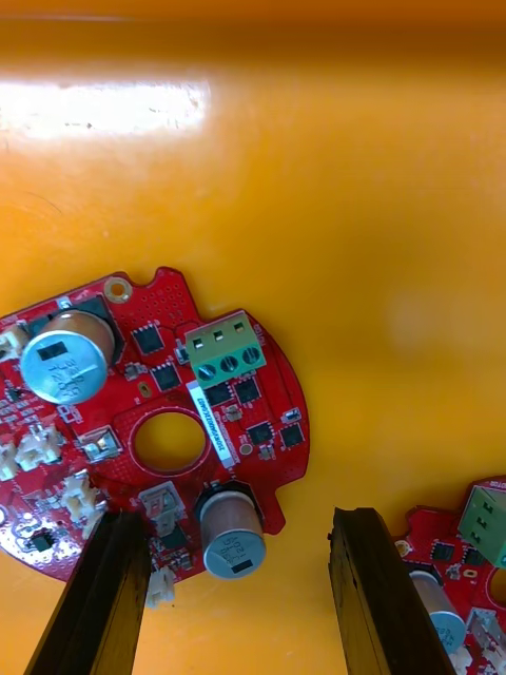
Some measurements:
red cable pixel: not visible
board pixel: x=149, y=421
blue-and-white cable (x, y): not in the image
